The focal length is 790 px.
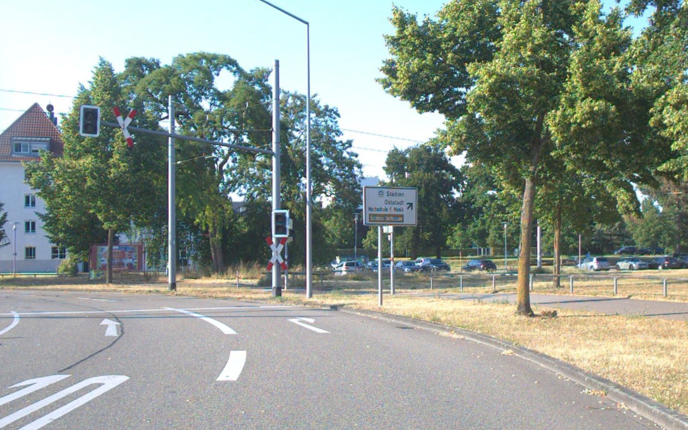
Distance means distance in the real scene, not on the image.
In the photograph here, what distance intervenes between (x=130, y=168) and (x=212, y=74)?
38.5 feet

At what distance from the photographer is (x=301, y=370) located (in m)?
10.5

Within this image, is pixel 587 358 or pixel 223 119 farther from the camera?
pixel 223 119

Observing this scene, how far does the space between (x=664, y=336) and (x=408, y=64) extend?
8.08m

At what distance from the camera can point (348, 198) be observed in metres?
59.2

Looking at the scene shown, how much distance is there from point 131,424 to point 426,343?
7.51 metres

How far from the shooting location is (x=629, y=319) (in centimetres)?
1682

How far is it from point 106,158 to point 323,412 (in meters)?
35.7

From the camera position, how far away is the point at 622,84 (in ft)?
54.5

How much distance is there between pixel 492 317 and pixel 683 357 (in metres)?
7.15

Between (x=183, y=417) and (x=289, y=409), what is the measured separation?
1.05m

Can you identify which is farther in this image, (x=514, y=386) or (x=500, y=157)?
(x=500, y=157)

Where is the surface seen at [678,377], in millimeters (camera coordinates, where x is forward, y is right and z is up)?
(8956, 3878, -1794)

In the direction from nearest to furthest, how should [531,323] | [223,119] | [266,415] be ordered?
1. [266,415]
2. [531,323]
3. [223,119]

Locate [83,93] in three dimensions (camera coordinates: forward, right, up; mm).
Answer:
(42403, -13706, 6095)

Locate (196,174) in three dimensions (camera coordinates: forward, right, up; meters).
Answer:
(52.08, -9.59, 2.49)

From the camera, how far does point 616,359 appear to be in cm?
1045

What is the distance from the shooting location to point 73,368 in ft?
35.7

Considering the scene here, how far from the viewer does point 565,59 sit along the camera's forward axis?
18.4m

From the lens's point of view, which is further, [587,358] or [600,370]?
[587,358]

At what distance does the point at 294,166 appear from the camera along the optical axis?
56.6 meters

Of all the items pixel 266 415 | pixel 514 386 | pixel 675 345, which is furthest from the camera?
pixel 675 345

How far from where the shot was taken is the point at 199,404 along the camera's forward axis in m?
8.15
